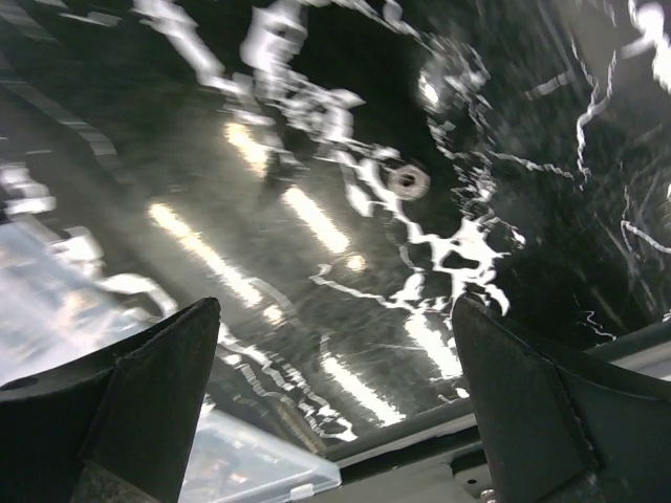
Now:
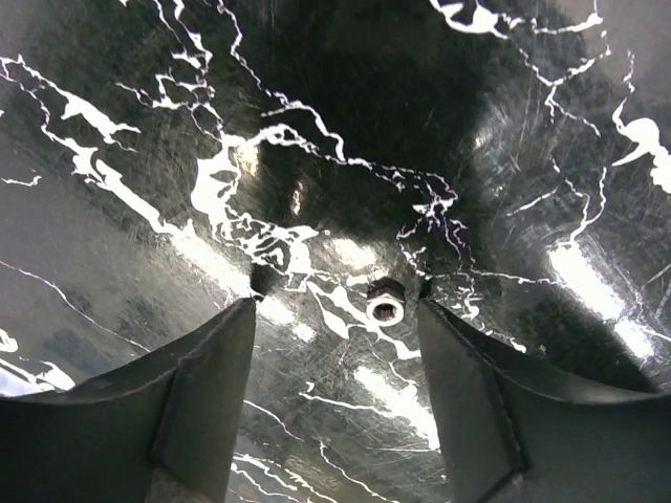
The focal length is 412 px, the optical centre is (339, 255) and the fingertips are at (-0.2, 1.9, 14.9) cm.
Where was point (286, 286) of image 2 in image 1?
[316, 154]
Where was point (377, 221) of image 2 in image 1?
[414, 91]
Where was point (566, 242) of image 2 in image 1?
[573, 127]
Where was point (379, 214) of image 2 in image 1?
[416, 84]
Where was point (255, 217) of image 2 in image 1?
[299, 76]
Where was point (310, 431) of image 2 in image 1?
[316, 321]
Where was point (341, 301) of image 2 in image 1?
[366, 175]
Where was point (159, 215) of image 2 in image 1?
[207, 67]
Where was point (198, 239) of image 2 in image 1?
[240, 95]
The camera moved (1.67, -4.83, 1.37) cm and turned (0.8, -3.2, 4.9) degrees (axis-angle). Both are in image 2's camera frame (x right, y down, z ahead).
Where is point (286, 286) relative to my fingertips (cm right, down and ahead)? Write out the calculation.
Match in image 1: (316, 154)
Lens distortion: small
With the camera's turn undone = (316, 154) rotated by (-0.8, 3.2, -4.9) degrees = (331, 162)
Disparity in y = 162 - 286 = -124 px
Pixels from centre = 162 - 255 = -93 px
Depth = (focal length × move down - pixels from centre × move ahead) / disparity = (412 × (-4.83) - (-93) × 1.37) / (-124) = (-1989.96 - (-127.41)) / (-124) = -1862.55 / (-124) = 15.0 cm
Right of the camera = (x - centre x) × depth / focal length = (286 - 339) × 15.0 / 412 = -1.9 cm
Down from the camera = (y - centre y) × depth / focal length = (286 - 255) × 15.0 / 412 = 1.1 cm
Offset = (right, down, depth) - fingertips = (-1.9, 1.1, 15.0) - (-0.2, 1.9, 14.9) = (-1.7, -0.8, 0.1) cm
If I closed now, would that point be between the fingertips? maybe
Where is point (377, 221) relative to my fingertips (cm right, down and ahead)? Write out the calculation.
Match in image 1: (414, 91)
Lens distortion: small
With the camera's turn undone = (414, 91) rotated by (-0.8, 3.2, -4.9) degrees = (423, 89)
Disparity in y = 89 - 221 = -132 px
Pixels from centre = 89 - 255 = -166 px
Depth = (focal length × move down - pixels from centre × move ahead) / disparity = (412 × (-4.83) - (-166) × 1.37) / (-132) = (-1989.96 - (-227.42)) / (-132) = -1762.54 / (-132) = 13.4 cm
Right of the camera = (x - centre x) × depth / focal length = (377 - 339) × 13.4 / 412 = 1.2 cm
Down from the camera = (y - centre y) × depth / focal length = (221 - 255) × 13.4 / 412 = -1.1 cm
Offset = (right, down, depth) - fingertips = (1.2, -1.1, 13.4) - (-0.2, 1.9, 14.9) = (1.4, -3.0, -1.5) cm
If I closed now, would that point be between the fingertips? no
